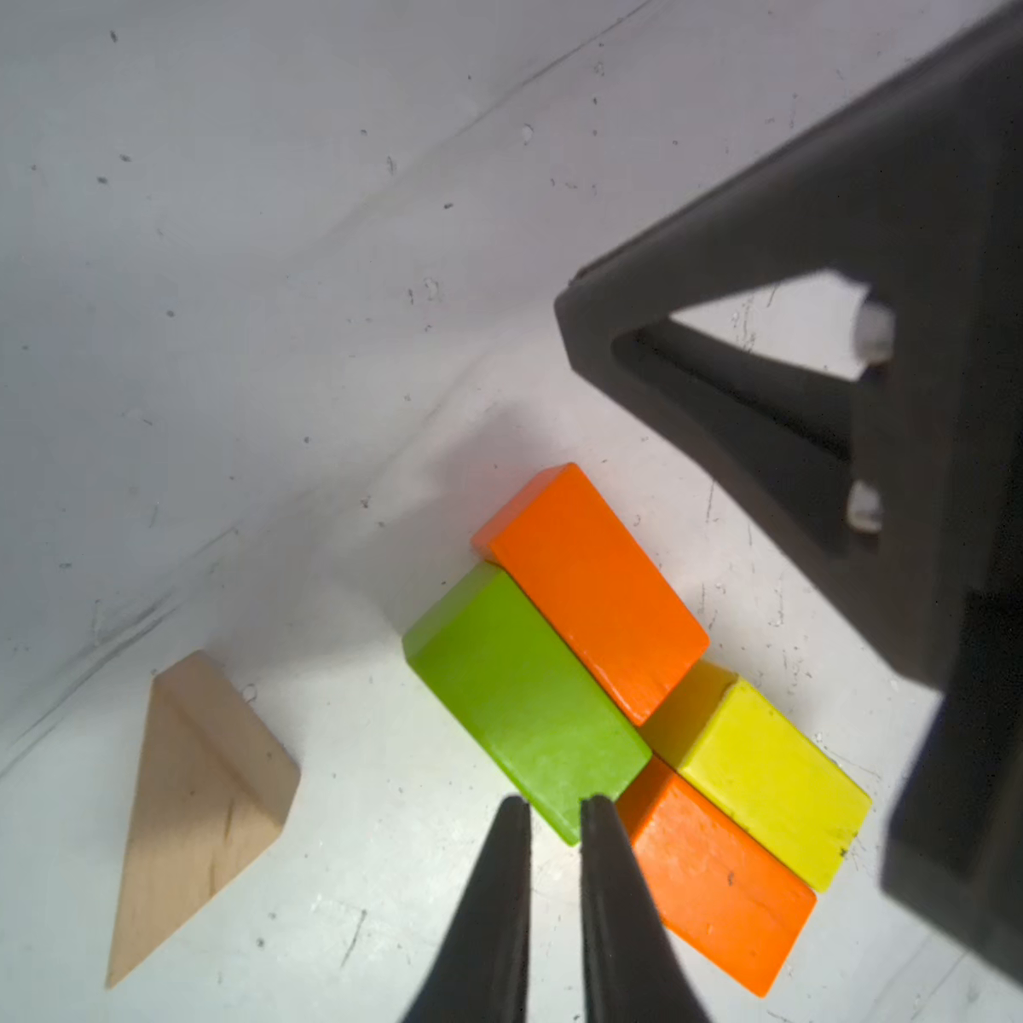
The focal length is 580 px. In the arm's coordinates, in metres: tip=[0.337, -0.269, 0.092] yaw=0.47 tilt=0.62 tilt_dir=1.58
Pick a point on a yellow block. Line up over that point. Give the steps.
Yellow block: at (722, 736)
Where the gripper would land: (508, 746)
Offset right in the picture ≈ 0.058 m
Offset up in the picture ≈ -0.003 m
Picture right, in the arm's axes = (cos(yaw), sin(yaw)) = (cos(0.47), sin(0.47)) = (0.892, 0.453)
Picture up, in the arm's axes = (-sin(yaw), cos(yaw)) = (-0.453, 0.892)
Move = offset right · picture right + offset up · picture up = 0.058 · (0.892, 0.453) + (-0.003) · (-0.453, 0.892) = (0.053, 0.024) m
Goal = tip + move = (0.337, -0.269) + (0.053, 0.024) = (0.390, -0.245) m
Distance to move = √(0.053² + 0.024²) = 0.058 m
Already lined up (within 0.02 m)? 0.058 ≥ 0.02, so no
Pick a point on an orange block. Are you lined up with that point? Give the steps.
Orange block: at (557, 538)
Where the gripper would land: (508, 746)
Offset right in the picture ≈ 0.011 m
Offset up in the picture ≈ 0.047 m
Picture right, in the arm's axes = (cos(yaw), sin(yaw)) = (cos(0.47), sin(0.47)) = (0.892, 0.453)
Picture up, in the arm's axes = (-sin(yaw), cos(yaw)) = (-0.453, 0.892)
Move = offset right · picture right + offset up · picture up = 0.011 · (0.892, 0.453) + 0.047 · (-0.453, 0.892) = (-0.011, 0.047) m
Goal = tip + move = (0.337, -0.269) + (-0.011, 0.047) = (0.326, -0.222) m
Distance to move = √((-0.011)² + 0.047²) = 0.048 m
Lined up (within 0.02 m)? 0.048 ≥ 0.02, so no
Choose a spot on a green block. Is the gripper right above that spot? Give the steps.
Green block: at (483, 648)
Where the gripper would land: (508, 746)
Offset right in the picture ≈ -0.007 m
Offset up in the picture ≈ 0.022 m
Picture right, in the arm's axes = (cos(yaw), sin(yaw)) = (cos(0.47), sin(0.47)) = (0.892, 0.453)
Picture up, in the arm's axes = (-sin(yaw), cos(yaw)) = (-0.453, 0.892)
Move = offset right · picture right + offset up · picture up = -0.007 · (0.892, 0.453) + 0.022 · (-0.453, 0.892) = (-0.016, 0.016) m
Goal = tip + move = (0.337, -0.269) + (-0.016, 0.016) = (0.321, -0.253) m
Distance to move = √((-0.016)² + 0.016²) = 0.023 m
Lined up (within 0.02 m)? 0.023 ≥ 0.02, so no
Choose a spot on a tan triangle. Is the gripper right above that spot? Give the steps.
Tan triangle: at (216, 786)
Where the gripper would land: (508, 746)
Offset right in the picture ≈ -0.061 m
Offset up in the picture ≈ -0.001 m
Picture right, in the arm's axes = (cos(yaw), sin(yaw)) = (cos(0.47), sin(0.47)) = (0.892, 0.453)
Picture up, in the arm's axes = (-sin(yaw), cos(yaw)) = (-0.453, 0.892)
Move = offset right · picture right + offset up · picture up = -0.061 · (0.892, 0.453) + (-0.001) · (-0.453, 0.892) = (-0.054, -0.029) m
Goal = tip + move = (0.337, -0.269) + (-0.054, -0.029) = (0.283, -0.298) m
Distance to move = √((-0.054)² + (-0.029)²) = 0.061 m
Lined up (within 0.02 m)? 0.061 ≥ 0.02, so no
